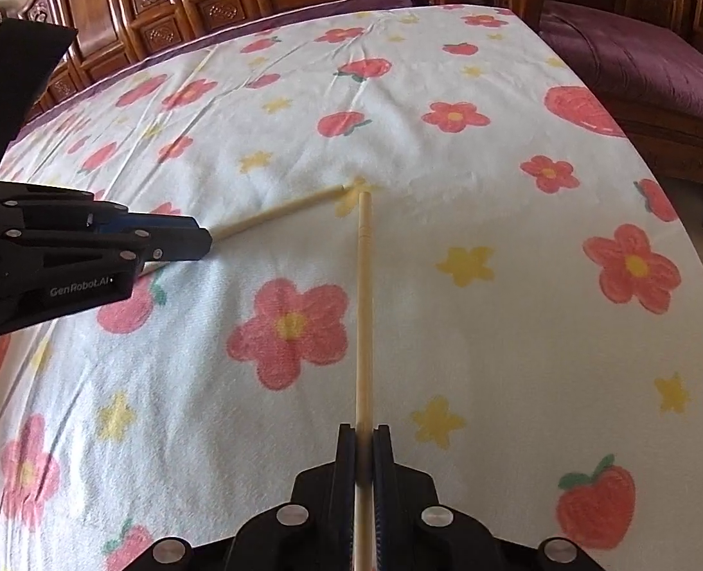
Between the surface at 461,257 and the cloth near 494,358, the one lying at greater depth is the surface at 461,257.
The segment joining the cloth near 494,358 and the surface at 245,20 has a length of 48 inches.
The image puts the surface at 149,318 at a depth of 8 inches.
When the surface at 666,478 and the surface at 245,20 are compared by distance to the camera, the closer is the surface at 666,478.
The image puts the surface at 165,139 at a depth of 12 inches.
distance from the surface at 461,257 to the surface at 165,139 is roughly 11 inches
